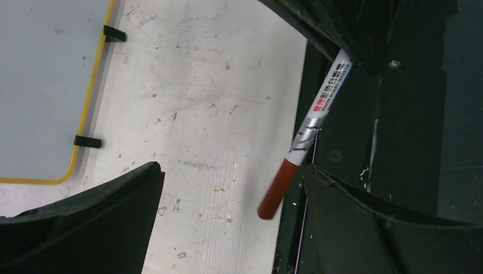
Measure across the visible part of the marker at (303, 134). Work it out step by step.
Physical size: about 1.1 cm
Edges: (297, 132), (314, 140)
Size in pixels = sqrt((314 - 297)^2 + (140 - 132)^2) = 19 px
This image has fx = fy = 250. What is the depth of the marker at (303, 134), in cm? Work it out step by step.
Depth = focal length * physical size / size in pixels = 250 * 1.1 / 19 = 14.5 cm
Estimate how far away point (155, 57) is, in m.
0.350
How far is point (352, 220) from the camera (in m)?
0.081
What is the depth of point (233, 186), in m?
0.301
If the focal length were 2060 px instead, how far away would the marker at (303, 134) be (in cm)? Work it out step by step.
Depth = focal length * physical size / size in pixels = 2060 * 1.1 / 19 = 119.3 cm
